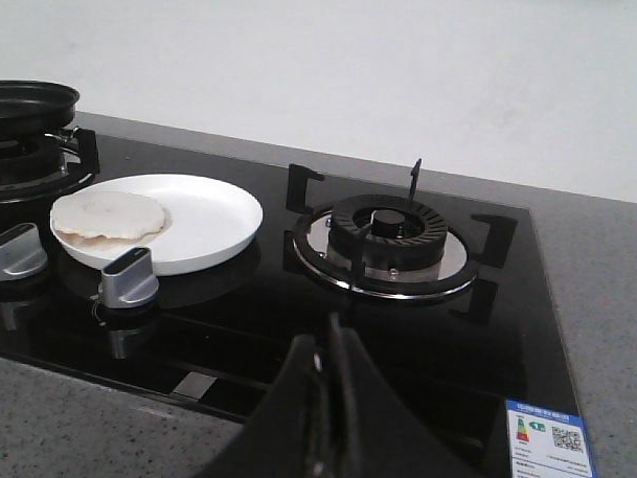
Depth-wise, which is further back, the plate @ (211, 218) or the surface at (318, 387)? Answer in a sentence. Between the plate @ (211, 218) and the surface at (318, 387), the one lying at greater depth is the plate @ (211, 218).
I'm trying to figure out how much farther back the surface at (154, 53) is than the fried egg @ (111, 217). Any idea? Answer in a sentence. Along the optical axis, the surface at (154, 53) is offset behind the fried egg @ (111, 217) by 30.0 cm.
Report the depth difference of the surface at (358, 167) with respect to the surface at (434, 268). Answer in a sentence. The offset in depth of the surface at (358, 167) relative to the surface at (434, 268) is 25.7 cm.
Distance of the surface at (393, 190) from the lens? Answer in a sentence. Looking through the camera, the surface at (393, 190) is about 64.7 cm away.
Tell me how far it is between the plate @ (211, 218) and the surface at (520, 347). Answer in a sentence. The actual distance between the plate @ (211, 218) and the surface at (520, 347) is close to 30.4 cm.
